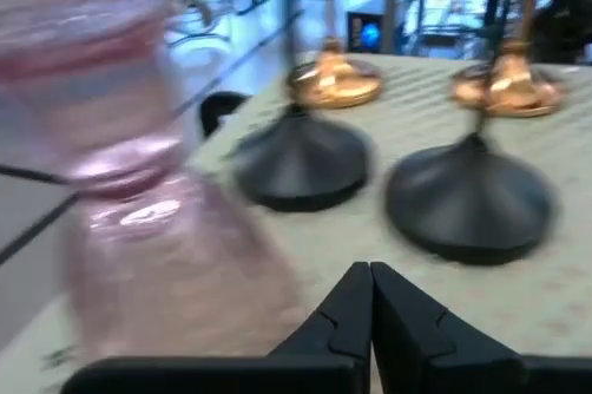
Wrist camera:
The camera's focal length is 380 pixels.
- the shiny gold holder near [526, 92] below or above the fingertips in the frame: above
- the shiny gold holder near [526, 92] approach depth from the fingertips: 13.0 centimeters
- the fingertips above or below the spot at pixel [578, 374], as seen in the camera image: above
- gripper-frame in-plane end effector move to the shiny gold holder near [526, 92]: right 9.7 centimeters, up 4.8 centimeters
